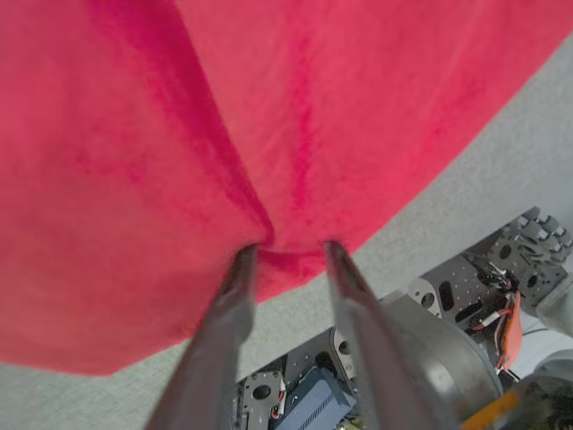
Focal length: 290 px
closer one (pixel (532, 142), pixel (570, 61))	pixel (570, 61)
spatial distance pixel (33, 404) to pixel (288, 321)	12.5 centimetres
pixel (33, 404) observed depth	13.5 centimetres
pixel (288, 321) range from camera	16.0 centimetres
pixel (532, 142) → pixel (285, 315) length	16.0 centimetres
camera-to-pixel (285, 315) distance	15.7 centimetres
Distance (pixel (94, 415), pixel (570, 61))	29.0 centimetres
